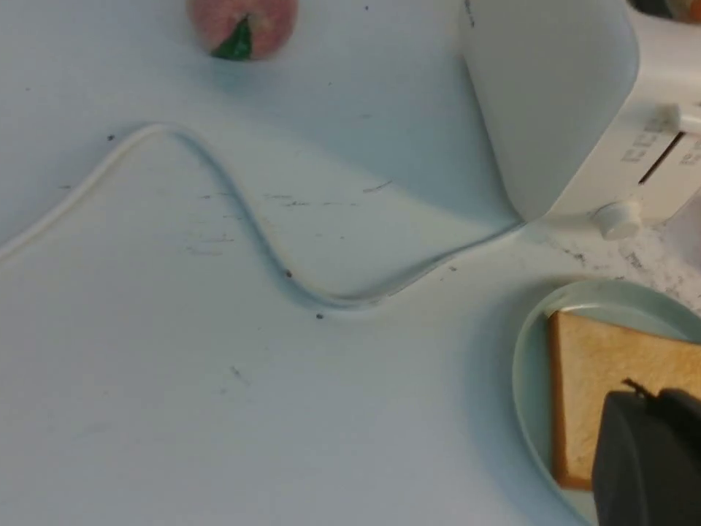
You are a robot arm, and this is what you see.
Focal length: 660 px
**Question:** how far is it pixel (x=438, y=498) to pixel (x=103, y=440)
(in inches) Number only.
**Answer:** 6.9

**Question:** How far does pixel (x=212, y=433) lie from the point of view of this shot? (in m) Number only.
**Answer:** 0.342

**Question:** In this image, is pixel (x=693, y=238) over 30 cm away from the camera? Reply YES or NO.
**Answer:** YES

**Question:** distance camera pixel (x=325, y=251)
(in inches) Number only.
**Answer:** 16.5

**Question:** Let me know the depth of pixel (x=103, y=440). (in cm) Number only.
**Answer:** 32.6

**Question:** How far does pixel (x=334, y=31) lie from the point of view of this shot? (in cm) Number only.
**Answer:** 53.6

